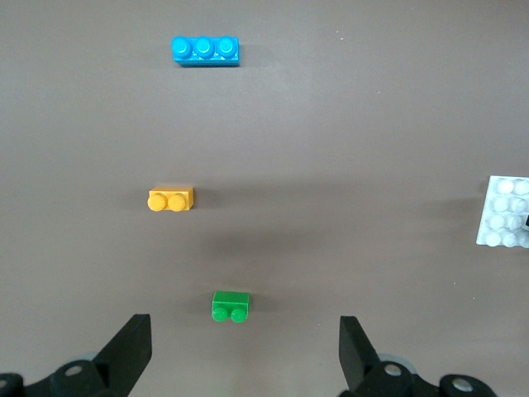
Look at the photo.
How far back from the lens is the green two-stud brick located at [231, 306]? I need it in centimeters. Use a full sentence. The green two-stud brick located at [231, 306] has a depth from the camera of 55.7 cm.
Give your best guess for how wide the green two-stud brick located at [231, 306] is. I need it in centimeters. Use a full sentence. The green two-stud brick located at [231, 306] has a width of 6.5 cm.
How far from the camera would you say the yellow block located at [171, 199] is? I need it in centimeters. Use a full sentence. The depth of the yellow block located at [171, 199] is 49.5 cm.
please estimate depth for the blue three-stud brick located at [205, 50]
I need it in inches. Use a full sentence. The depth of the blue three-stud brick located at [205, 50] is 17.7 in.
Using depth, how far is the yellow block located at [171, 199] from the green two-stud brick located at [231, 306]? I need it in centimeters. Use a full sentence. The yellow block located at [171, 199] and the green two-stud brick located at [231, 306] are 21.3 cm apart.
